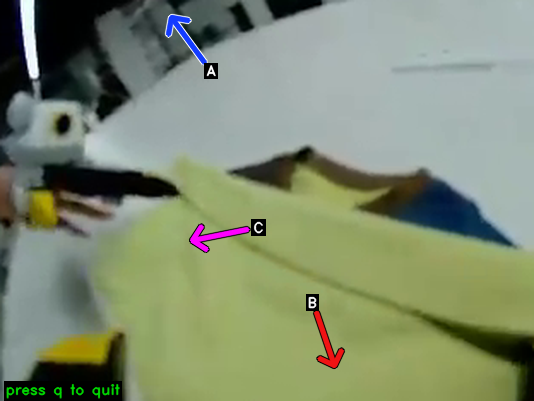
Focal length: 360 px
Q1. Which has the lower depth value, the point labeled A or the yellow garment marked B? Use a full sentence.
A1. Of the point labeled A and the yellow garment marked B, the camera is closer to the yellow garment marked B.

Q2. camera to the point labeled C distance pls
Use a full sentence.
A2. The camera's distance to the point labeled C comes out to 296 mm.

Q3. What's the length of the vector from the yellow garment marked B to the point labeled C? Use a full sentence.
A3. The yellow garment marked B and the point labeled C are 177 mm apart.

